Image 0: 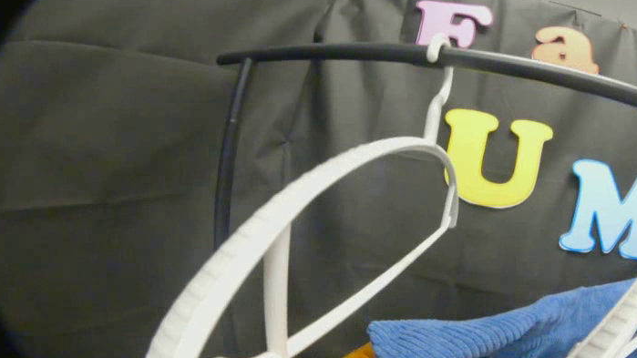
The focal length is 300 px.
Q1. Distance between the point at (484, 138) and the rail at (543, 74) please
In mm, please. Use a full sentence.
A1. A string stretched from the point at (484, 138) to the rail at (543, 74) would measure 684 millimetres.

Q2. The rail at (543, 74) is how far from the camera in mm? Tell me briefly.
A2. The rail at (543, 74) is at a depth of 148 millimetres.

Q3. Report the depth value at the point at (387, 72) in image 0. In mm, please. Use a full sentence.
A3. The z-distance from the camera to the point at (387, 72) in image 0 is 900 millimetres.

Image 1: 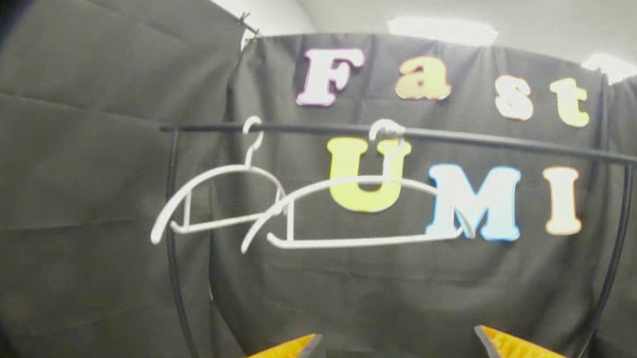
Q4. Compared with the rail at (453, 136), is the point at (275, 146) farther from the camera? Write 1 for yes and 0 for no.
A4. 1

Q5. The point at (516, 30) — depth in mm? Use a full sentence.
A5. Measured from the camera, the point at (516, 30) is 2042 millimetres away.

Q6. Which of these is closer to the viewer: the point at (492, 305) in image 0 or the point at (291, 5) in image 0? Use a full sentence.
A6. Between the point at (492, 305) in image 0 and the point at (291, 5) in image 0, the one more in the foreground is the point at (492, 305) in image 0.

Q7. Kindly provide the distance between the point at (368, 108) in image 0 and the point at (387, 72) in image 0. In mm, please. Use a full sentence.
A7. The distance from the point at (368, 108) in image 0 to the point at (387, 72) in image 0 is 159 millimetres.

